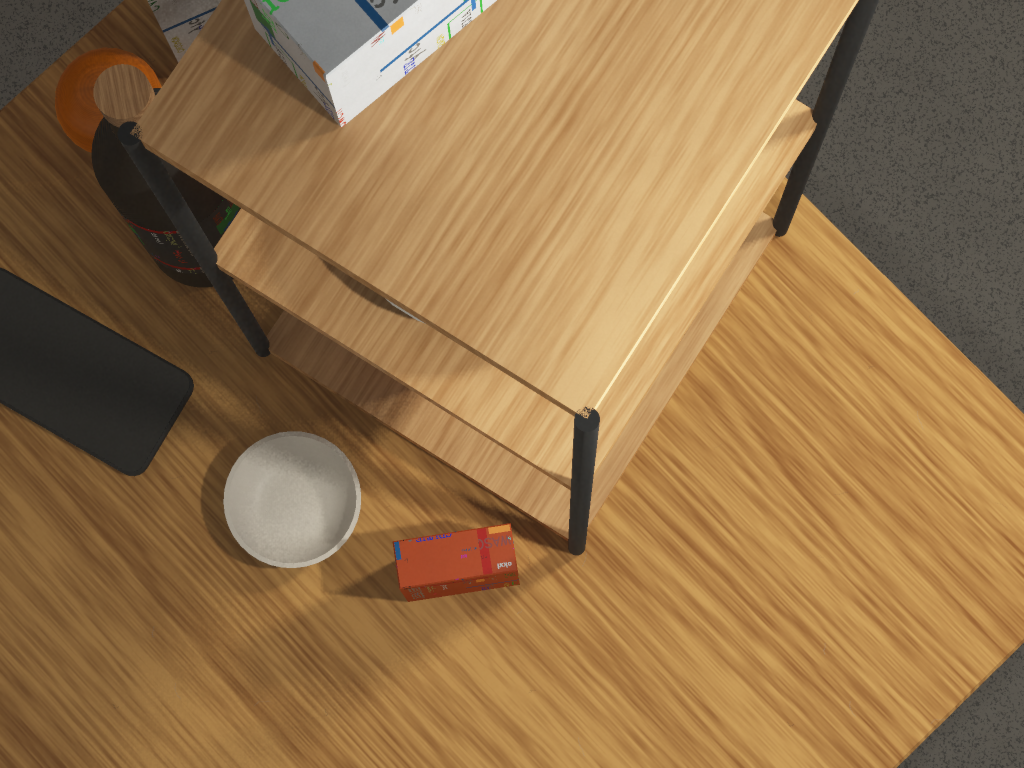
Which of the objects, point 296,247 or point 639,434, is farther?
point 639,434

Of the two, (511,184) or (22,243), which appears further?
(22,243)

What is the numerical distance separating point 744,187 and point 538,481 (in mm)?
293

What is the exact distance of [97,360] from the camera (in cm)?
152.7

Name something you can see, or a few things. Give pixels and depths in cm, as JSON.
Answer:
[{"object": "box", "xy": [456, 562], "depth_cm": 142.1}]

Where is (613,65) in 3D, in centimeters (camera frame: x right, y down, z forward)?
(4.5, -14.0, 105.4)

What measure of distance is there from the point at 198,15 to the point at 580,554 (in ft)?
1.350

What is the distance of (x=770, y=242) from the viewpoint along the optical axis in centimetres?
154.2

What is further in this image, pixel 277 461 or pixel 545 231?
pixel 277 461

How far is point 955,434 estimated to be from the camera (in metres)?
1.517

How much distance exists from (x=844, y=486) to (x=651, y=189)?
0.515 meters

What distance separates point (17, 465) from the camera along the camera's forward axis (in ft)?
5.001

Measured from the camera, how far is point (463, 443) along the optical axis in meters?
1.508

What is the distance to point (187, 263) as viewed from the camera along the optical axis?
1475 mm

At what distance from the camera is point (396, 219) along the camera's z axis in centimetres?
104.3

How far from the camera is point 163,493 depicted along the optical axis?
4.985 feet

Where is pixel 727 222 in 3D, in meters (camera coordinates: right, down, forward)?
(0.116, -0.087, 1.285)

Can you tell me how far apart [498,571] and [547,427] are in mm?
178
